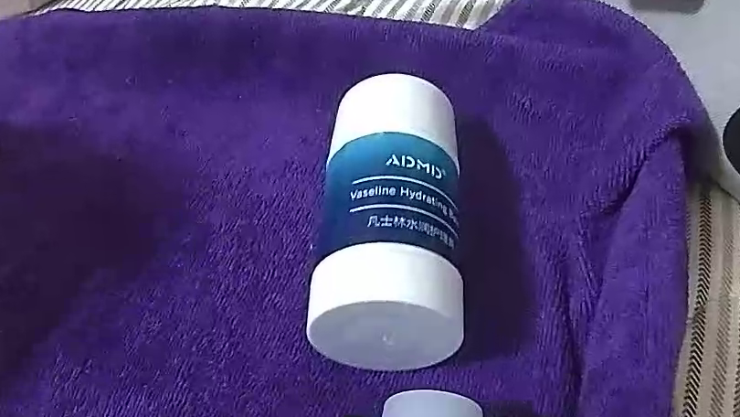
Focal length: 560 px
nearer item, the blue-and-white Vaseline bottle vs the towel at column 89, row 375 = the blue-and-white Vaseline bottle
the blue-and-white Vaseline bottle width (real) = 3.2 centimetres
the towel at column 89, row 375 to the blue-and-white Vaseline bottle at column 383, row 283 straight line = 9.6 centimetres
